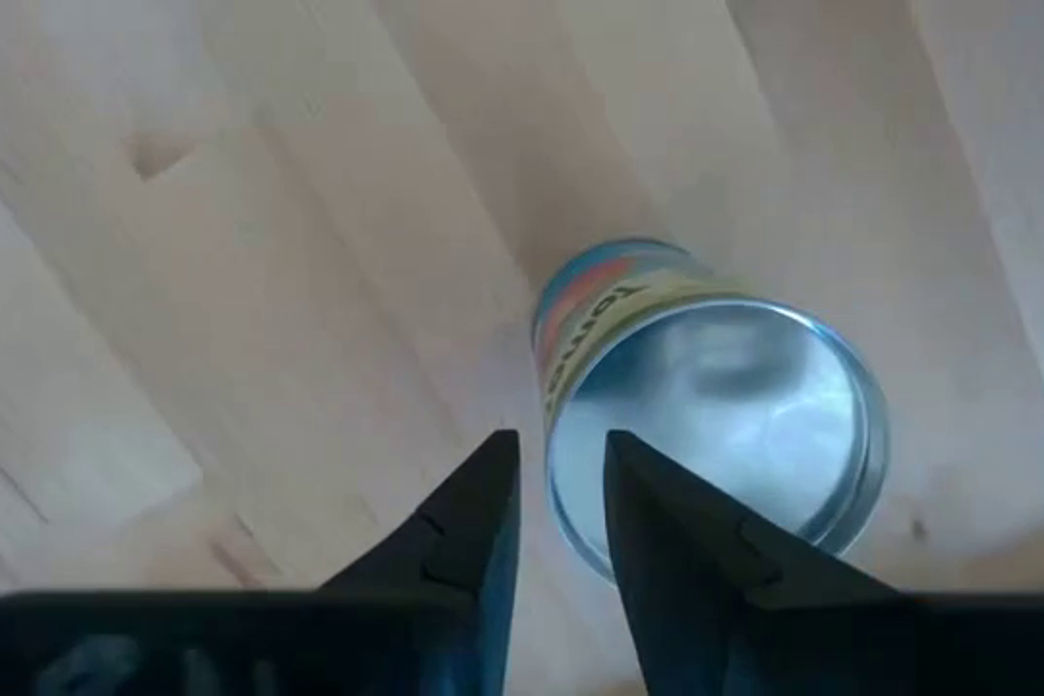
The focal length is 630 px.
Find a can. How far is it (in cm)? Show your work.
Pixel: (681, 360)
Edges: (545, 417), (874, 381)
Apparent size = √((874 − 545)² + (417 − 381)²) = 331 px
Physical size ≈ 6.8 cm
Depth = focal length × physical size ÷ apparent size = 630 × 6.8 ÷ 331 = 12.9 cm
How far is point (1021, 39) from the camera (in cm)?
18.5
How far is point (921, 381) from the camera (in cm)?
21.5
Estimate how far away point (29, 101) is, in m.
0.199
